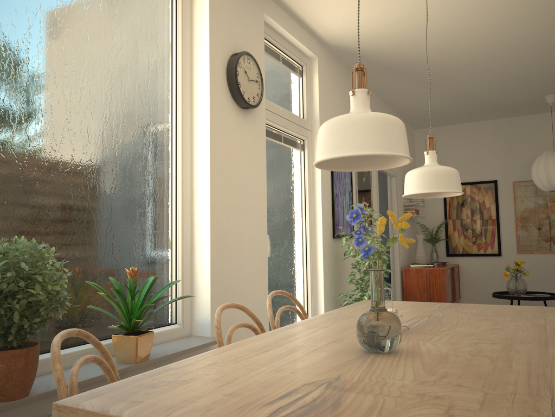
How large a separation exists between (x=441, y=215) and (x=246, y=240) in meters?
5.22

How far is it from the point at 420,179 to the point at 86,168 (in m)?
1.51

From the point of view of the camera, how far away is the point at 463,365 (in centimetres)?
109

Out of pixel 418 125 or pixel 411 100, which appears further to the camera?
pixel 418 125

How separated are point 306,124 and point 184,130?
1665 millimetres

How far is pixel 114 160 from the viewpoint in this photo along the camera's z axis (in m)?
2.42

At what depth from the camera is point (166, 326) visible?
8.74 feet

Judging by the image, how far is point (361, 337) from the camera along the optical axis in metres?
1.23

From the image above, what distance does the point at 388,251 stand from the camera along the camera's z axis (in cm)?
786

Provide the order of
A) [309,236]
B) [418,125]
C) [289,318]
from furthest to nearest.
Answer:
[418,125] > [309,236] > [289,318]

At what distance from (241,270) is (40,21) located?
5.73 ft

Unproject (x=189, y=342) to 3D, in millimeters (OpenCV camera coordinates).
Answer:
(-475, 740, 2593)

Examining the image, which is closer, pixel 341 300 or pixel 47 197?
pixel 47 197

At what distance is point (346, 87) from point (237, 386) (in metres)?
4.44

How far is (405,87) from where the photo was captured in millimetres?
5739

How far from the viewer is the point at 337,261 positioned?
4.53 metres

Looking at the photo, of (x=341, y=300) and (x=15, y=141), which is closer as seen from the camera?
(x=15, y=141)

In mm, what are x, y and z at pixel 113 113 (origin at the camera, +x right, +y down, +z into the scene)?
(-830, -462, 2425)

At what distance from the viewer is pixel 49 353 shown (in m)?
2.03

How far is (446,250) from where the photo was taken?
24.5ft

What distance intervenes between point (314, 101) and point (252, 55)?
3.80ft

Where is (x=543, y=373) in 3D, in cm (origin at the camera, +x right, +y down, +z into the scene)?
(56, 35, 101)

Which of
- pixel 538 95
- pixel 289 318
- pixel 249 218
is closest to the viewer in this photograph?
pixel 249 218
